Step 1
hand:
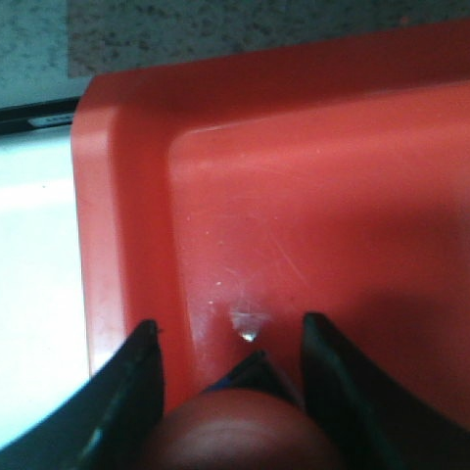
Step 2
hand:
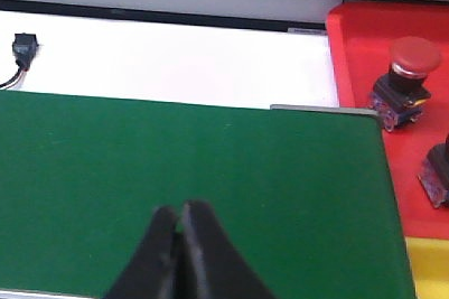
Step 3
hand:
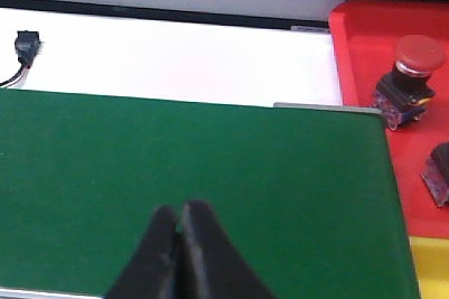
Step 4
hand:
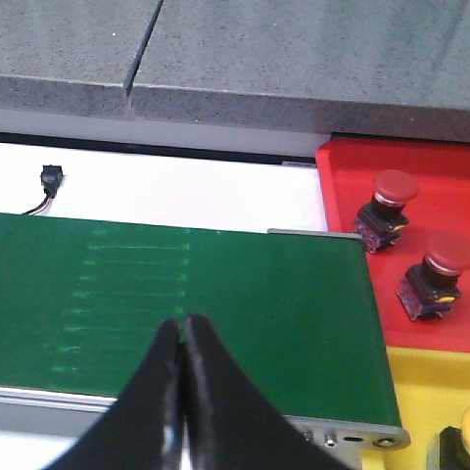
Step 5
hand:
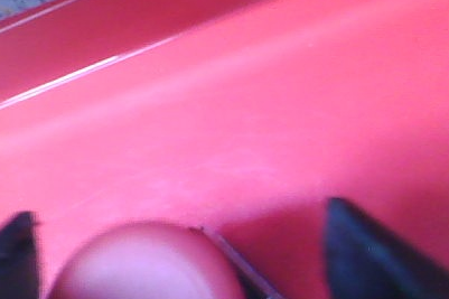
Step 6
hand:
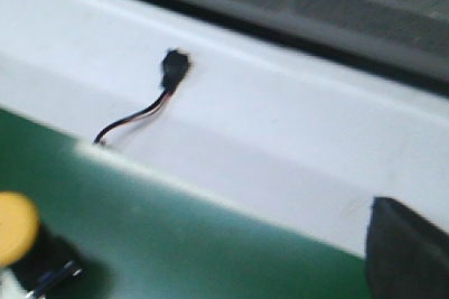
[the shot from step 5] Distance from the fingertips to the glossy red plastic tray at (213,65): 0.086 metres.
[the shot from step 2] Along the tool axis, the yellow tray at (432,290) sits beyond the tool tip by 0.209 metres.
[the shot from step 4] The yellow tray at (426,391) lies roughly 0.330 metres from the fingertips.
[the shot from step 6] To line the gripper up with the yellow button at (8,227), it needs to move 0.086 metres to the left.
